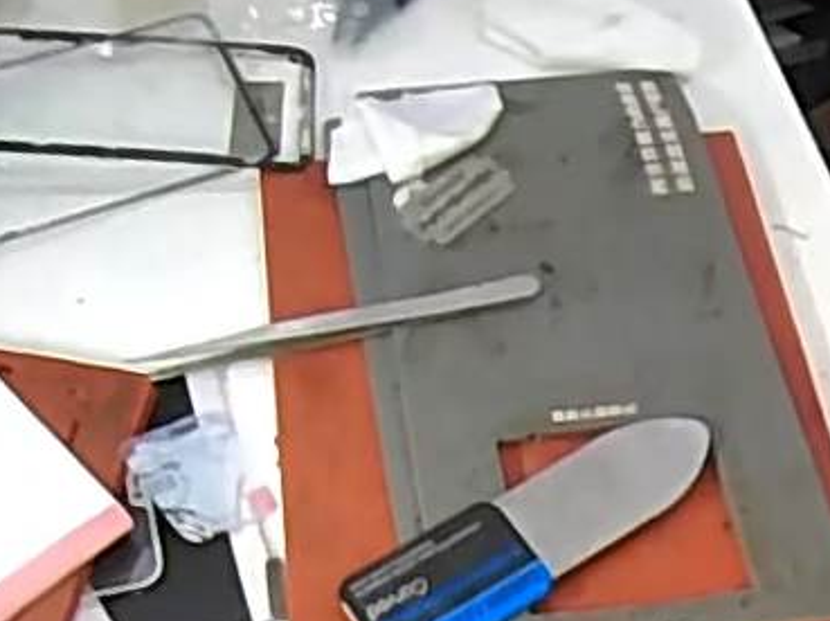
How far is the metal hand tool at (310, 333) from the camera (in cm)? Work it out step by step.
Edges: (130, 367), (541, 284)
Actual size parallel to the image plane: about 13.2 cm
Size in the image = sqrt((541 - 130)^2 + (367 - 284)^2) = 419 px
Focal length: about 1330 px
Depth = focal length * actual size / size in the image = 1330 * 13.2 / 419 = 41.9 cm
